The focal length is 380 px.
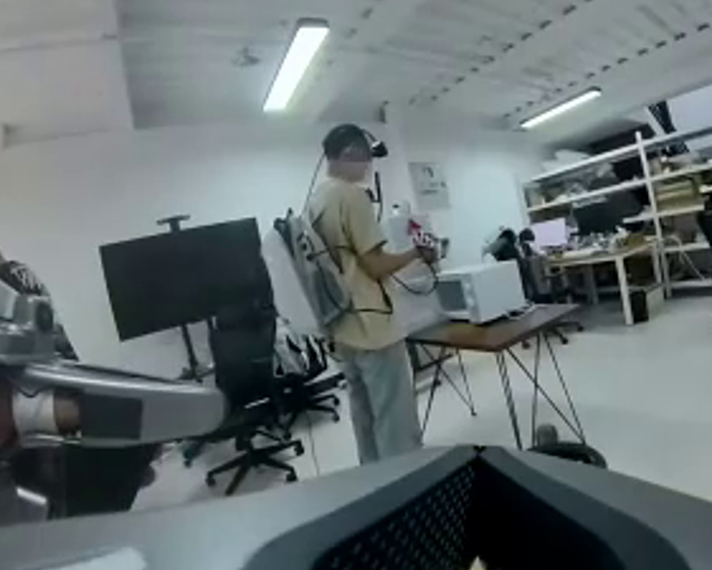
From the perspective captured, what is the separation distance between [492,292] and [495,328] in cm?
19.7

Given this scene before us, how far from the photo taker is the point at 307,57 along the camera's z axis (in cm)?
237.4

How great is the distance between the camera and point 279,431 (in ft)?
9.862

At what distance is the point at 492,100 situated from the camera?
4.441 metres

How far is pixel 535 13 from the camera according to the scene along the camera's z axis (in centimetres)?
258.9

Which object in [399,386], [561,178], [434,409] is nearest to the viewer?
[399,386]

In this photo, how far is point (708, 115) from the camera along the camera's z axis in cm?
398.9

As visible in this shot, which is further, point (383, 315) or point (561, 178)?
point (561, 178)

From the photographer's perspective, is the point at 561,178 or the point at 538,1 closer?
the point at 538,1

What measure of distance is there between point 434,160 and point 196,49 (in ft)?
9.164

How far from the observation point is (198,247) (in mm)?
3255

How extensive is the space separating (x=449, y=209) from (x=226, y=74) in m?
2.741

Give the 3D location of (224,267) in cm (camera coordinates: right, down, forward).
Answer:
(-109.6, -14.2, 330.1)

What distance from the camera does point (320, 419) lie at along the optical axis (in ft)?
10.371

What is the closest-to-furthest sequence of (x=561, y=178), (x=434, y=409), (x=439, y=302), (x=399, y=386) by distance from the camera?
1. (x=399, y=386)
2. (x=439, y=302)
3. (x=434, y=409)
4. (x=561, y=178)

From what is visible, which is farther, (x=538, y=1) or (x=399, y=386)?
(x=538, y=1)

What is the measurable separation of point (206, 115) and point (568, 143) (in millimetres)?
4952

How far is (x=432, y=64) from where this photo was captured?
11.455ft

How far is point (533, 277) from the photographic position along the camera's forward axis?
3.401 meters

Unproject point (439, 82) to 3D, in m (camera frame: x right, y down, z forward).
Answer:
(0.819, -2.269, 3.910)

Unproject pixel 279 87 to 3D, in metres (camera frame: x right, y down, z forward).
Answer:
(-0.618, -1.426, 2.741)

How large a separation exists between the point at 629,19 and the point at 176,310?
4.787 meters

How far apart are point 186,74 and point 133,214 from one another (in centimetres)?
128.9
